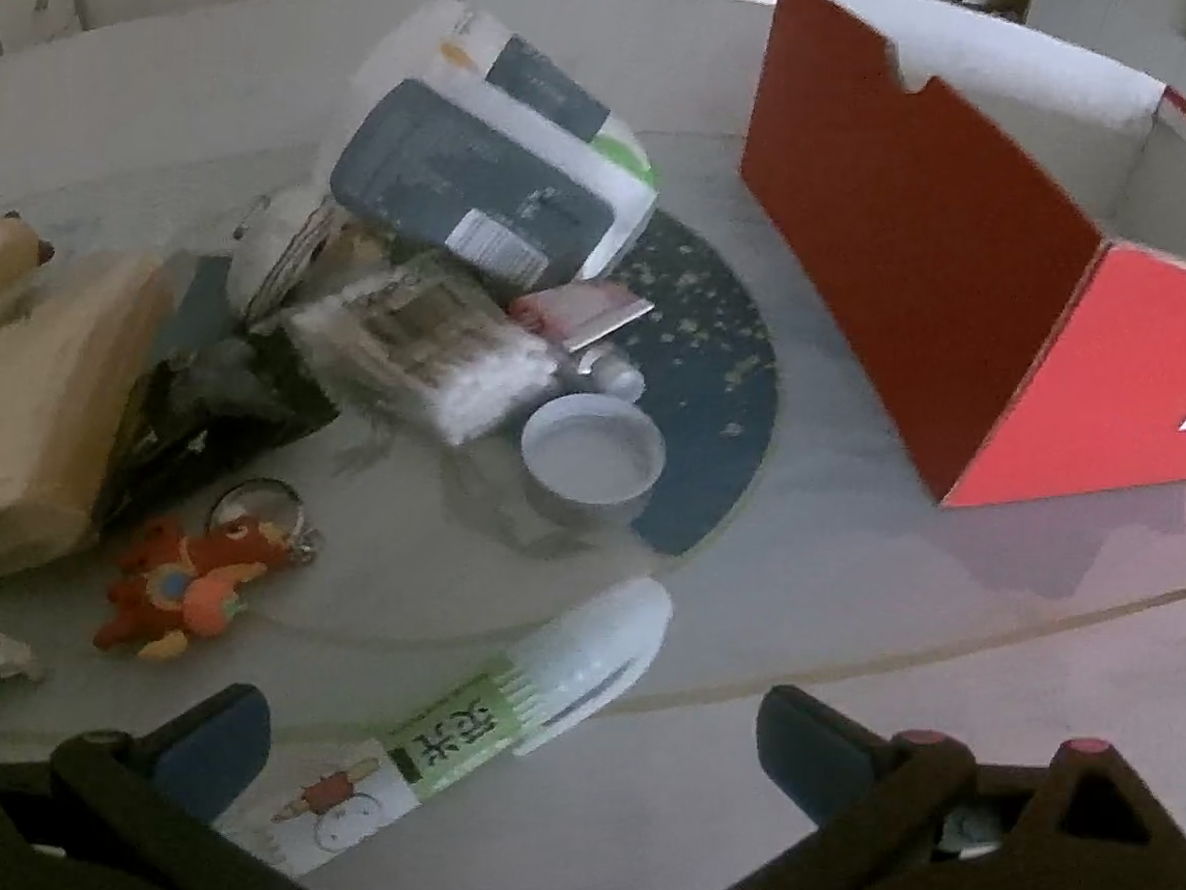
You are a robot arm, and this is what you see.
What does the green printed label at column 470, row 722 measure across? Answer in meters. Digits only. 0.016
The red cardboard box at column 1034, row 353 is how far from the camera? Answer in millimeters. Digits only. 169
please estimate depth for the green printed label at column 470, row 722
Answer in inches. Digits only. 6.2
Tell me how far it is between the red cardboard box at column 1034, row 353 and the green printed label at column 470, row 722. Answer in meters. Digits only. 0.171
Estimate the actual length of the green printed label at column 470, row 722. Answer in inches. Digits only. 1.1
